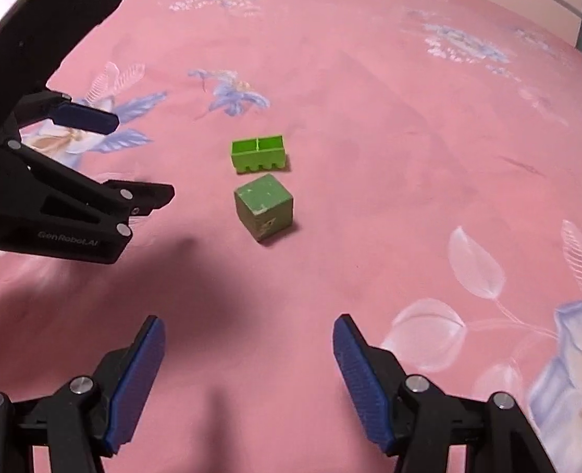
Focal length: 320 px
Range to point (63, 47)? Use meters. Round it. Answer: 0.07 m
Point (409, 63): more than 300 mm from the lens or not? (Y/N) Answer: Y
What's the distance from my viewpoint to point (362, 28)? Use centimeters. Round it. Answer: 50 cm
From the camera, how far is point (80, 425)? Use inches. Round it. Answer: 2 in
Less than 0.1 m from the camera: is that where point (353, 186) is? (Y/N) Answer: N
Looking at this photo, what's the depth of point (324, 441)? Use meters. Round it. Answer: 0.14 m
